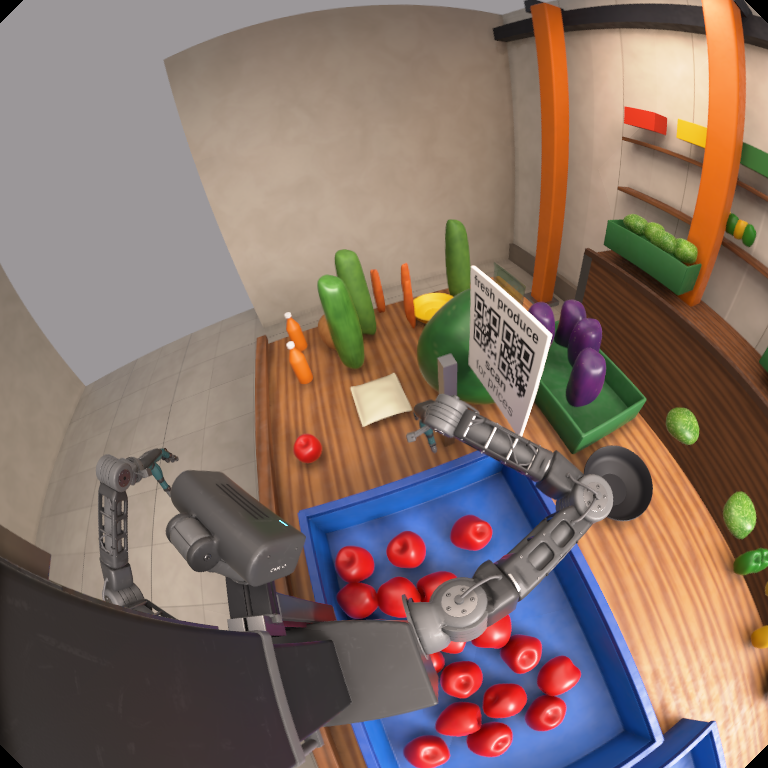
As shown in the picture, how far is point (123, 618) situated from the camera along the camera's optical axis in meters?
0.083

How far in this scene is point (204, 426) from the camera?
2.472 m

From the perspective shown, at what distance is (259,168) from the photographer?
2.190 meters

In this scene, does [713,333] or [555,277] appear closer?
[713,333]

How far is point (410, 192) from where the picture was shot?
2.747 meters

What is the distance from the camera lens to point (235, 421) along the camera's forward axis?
8.059 ft

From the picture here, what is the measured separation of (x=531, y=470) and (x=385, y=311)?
1.326 metres

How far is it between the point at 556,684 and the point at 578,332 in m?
1.122

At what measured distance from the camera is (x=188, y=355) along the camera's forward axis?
10.796ft

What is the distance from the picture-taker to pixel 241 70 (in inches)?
58.65

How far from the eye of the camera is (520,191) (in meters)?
2.868

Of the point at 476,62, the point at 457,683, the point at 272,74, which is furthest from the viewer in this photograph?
the point at 476,62

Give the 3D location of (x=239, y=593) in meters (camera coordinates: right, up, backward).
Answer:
(-0.174, -0.252, -0.296)

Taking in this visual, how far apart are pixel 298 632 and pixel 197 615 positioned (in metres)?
1.835

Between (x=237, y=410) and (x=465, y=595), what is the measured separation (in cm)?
254.9

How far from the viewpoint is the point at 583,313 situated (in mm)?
1056

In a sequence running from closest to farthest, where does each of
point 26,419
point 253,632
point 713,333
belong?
point 253,632 < point 713,333 < point 26,419

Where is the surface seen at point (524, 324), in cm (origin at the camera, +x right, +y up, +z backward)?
(28.0, 11.9, -58.4)

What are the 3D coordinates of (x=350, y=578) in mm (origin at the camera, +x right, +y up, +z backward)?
(-89, -518, -734)

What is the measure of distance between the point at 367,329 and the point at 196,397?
2.196m

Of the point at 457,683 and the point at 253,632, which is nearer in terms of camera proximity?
the point at 253,632

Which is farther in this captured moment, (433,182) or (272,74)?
(433,182)

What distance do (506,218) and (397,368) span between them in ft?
9.623
